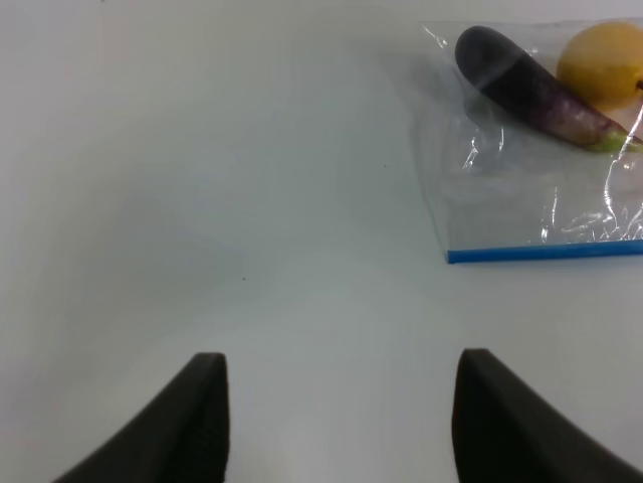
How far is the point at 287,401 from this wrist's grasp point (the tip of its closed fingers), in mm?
215

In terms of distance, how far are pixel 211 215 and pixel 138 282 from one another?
6.5cm

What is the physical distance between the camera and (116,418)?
321 millimetres

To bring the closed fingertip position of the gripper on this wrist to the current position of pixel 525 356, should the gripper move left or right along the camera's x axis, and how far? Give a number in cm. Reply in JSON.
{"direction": "right", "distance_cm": 11.0}

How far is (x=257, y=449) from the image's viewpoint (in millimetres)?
314

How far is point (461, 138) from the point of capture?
454 mm

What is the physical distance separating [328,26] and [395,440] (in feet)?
1.193

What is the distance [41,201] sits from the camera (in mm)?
405

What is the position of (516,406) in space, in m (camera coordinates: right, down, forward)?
(0.030, 0.026, 0.098)

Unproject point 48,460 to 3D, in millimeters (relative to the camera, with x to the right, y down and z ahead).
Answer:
(-139, 107, 307)

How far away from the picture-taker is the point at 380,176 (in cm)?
42.9

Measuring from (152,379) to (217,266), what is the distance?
8.1cm

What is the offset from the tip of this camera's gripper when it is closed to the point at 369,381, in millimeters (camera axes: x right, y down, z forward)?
(20, 45, 215)

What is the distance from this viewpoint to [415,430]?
32.3 centimetres

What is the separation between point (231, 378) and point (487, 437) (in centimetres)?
25.1

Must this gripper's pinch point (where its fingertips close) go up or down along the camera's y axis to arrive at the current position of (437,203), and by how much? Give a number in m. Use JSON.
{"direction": "up", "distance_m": 0.059}

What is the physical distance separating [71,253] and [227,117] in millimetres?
151

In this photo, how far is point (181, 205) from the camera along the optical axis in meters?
0.408

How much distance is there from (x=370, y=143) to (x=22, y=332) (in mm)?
259

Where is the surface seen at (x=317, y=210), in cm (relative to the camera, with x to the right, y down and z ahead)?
(-0.6, -2.3, 41.0)

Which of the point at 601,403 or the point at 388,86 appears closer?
the point at 601,403

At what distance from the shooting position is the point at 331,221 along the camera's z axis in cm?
40.5

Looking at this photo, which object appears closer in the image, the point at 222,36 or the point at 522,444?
the point at 522,444

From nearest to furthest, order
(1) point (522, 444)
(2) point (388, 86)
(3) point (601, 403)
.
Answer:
(1) point (522, 444) < (3) point (601, 403) < (2) point (388, 86)

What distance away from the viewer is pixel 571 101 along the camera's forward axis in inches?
16.64

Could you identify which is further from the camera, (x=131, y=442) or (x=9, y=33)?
(x=9, y=33)

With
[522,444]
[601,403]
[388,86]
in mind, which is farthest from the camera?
[388,86]
